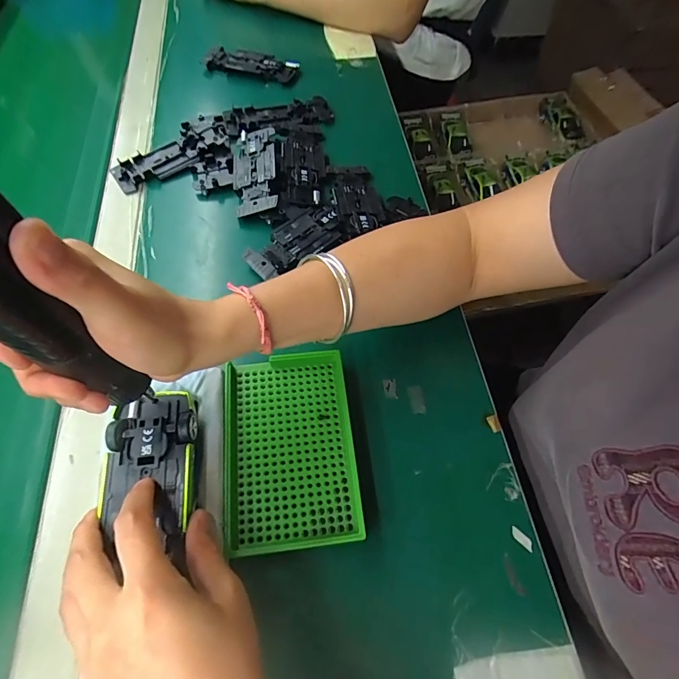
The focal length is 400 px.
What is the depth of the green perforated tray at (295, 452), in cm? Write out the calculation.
Edges: (291, 353), (291, 551)
Physical size ≈ 14.4 cm
Size in pixels = 551 - 353 = 198 px
Distance = focal length × physical size / size in pixels = 400 × 14.4 / 198 = 29.1 cm
